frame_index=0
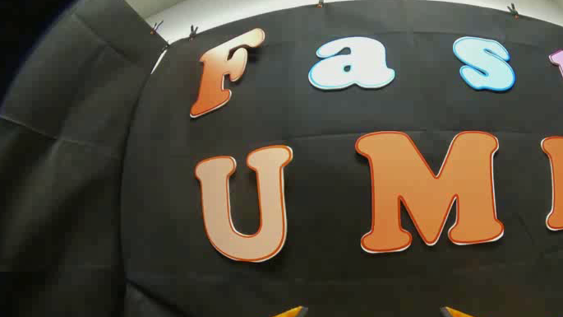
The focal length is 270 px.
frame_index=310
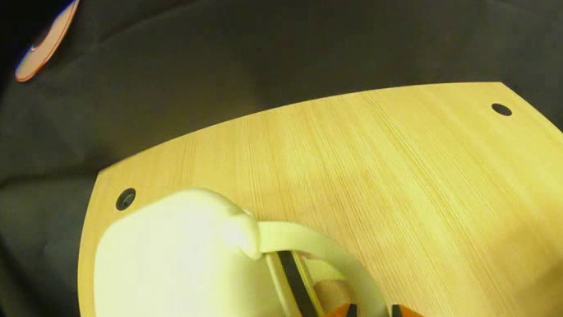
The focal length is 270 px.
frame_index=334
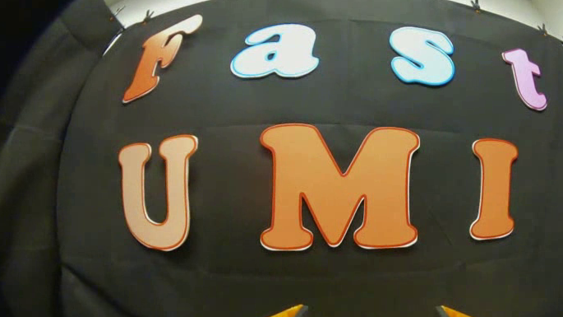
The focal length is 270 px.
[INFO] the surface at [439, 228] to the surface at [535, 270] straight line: 430 mm.
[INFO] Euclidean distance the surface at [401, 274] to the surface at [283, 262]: 297 mm.
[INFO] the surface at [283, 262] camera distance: 589 mm.
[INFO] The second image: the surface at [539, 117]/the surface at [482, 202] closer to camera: The surface at [482, 202].
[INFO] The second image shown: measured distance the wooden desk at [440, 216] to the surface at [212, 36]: 516 mm.
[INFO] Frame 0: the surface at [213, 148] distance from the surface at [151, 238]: 354 mm.
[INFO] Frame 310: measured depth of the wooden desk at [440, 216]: 324 mm.
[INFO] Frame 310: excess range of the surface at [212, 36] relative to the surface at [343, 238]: 78 mm.
